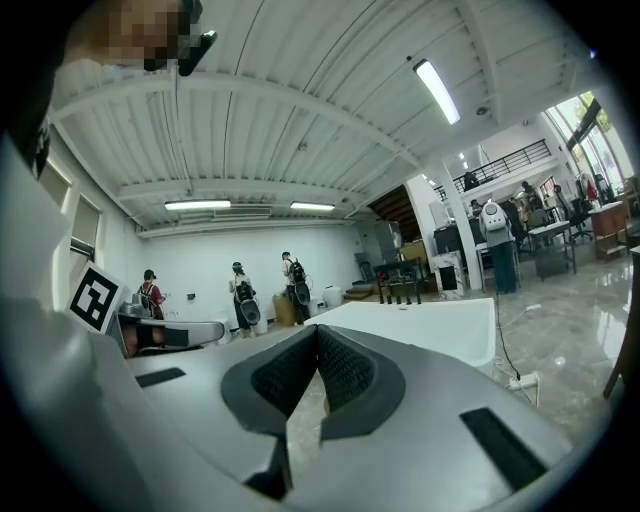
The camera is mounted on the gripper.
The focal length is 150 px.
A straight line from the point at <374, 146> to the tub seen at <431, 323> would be 2.71 meters long.
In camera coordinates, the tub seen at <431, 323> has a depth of 0.84 meters.
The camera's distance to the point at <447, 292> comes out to 2.20 meters.
